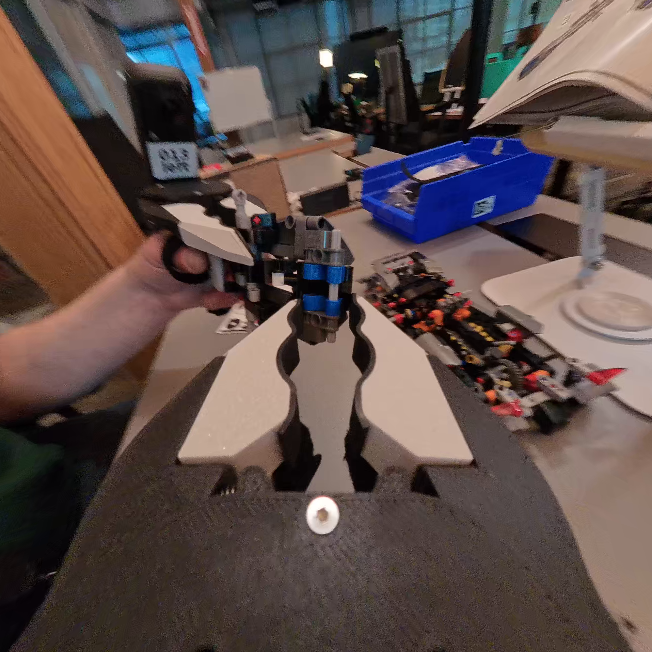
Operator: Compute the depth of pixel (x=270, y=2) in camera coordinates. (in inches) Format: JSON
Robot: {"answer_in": 193.2}
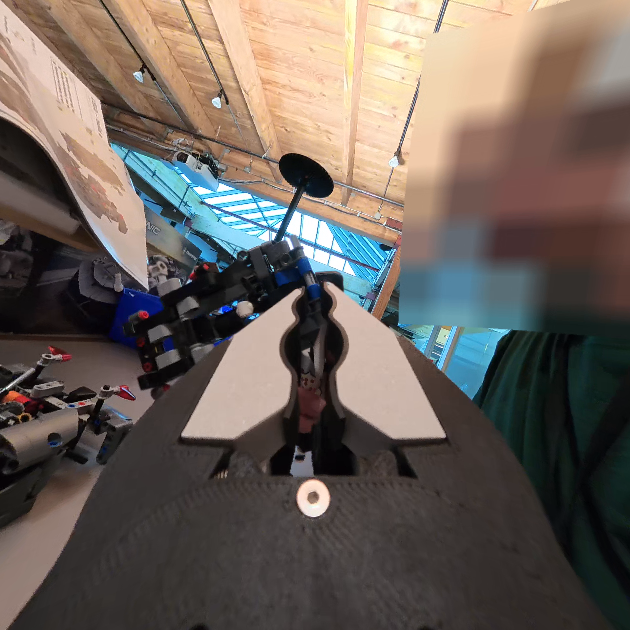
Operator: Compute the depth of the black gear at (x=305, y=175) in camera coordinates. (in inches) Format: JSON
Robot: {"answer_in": 70.8}
